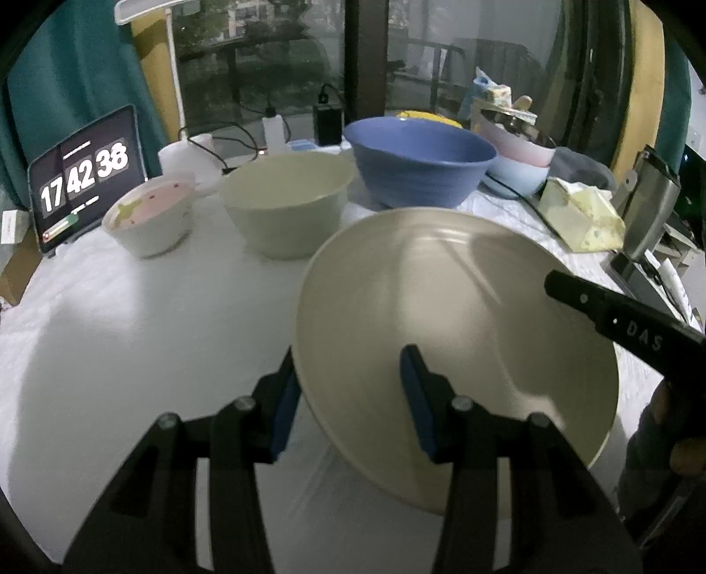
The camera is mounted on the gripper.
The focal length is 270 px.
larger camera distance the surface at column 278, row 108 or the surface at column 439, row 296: surface at column 278, row 108
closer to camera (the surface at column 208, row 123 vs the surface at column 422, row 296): surface at column 422, row 296
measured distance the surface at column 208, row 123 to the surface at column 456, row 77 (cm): 60.1
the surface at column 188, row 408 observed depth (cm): 13.7
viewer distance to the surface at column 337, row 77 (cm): 46.4
